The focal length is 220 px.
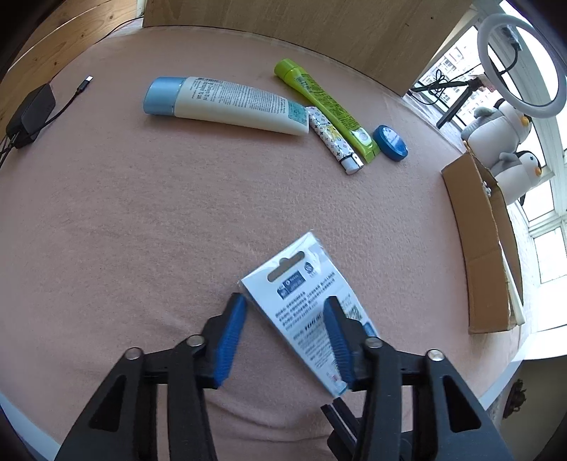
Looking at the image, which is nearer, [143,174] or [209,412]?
[209,412]

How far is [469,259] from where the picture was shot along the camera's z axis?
214 millimetres

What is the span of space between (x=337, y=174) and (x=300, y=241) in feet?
0.26

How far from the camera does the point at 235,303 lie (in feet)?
0.34

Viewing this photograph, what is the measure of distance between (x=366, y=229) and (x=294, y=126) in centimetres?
10.5

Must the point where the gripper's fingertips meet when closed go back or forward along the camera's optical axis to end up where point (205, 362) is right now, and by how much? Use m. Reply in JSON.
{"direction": "back", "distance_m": 0.063}

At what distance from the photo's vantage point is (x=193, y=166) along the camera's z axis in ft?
0.46

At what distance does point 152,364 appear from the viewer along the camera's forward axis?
0.06 meters

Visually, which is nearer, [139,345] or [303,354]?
[139,345]

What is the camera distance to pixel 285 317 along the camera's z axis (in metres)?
0.12

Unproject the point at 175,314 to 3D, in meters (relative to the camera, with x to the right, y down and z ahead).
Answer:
(-0.062, 0.041, 0.109)

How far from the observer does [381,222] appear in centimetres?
18.2

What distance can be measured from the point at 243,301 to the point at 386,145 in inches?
8.62

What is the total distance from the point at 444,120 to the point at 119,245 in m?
0.59

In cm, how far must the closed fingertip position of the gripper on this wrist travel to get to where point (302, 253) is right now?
3.1

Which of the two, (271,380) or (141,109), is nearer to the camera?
(271,380)

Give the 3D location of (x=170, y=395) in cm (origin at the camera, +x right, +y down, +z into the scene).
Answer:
(-3.5, 4.7, 4.7)

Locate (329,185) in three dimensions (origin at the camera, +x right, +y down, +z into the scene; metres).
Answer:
(0.037, -0.046, 0.173)

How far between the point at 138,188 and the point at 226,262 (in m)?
0.08

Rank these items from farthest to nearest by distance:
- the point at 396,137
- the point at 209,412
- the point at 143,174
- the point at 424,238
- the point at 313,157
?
the point at 396,137, the point at 424,238, the point at 313,157, the point at 143,174, the point at 209,412

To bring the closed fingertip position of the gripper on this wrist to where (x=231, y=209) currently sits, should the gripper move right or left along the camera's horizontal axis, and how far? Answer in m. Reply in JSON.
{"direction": "left", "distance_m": 0.035}

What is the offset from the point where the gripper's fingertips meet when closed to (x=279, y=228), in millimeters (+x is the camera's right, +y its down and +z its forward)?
(-3, -44, 16)

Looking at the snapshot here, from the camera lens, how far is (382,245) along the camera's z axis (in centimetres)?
17.3

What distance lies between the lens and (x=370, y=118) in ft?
0.79

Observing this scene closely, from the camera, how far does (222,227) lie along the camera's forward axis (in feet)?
0.44

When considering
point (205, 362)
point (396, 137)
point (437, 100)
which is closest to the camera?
point (205, 362)

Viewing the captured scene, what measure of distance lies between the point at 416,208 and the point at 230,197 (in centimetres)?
19.5
